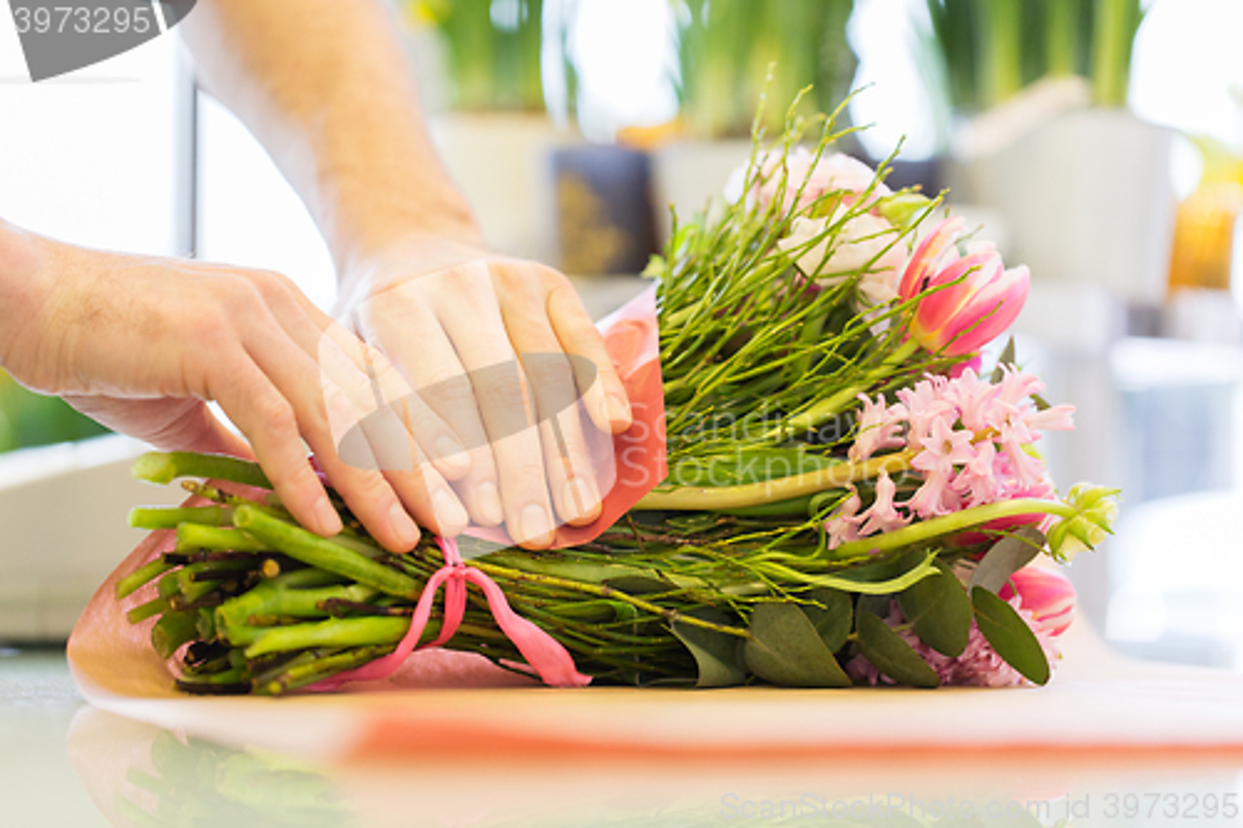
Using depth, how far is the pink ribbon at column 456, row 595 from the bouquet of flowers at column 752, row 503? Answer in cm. Close to 14.4 centimeters.
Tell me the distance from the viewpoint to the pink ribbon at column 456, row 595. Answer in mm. 556 millimeters from the camera.
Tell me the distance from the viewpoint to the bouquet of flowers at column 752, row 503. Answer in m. Roughly 0.604 meters.
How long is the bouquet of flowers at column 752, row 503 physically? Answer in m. Around 0.433 meters, longest side.
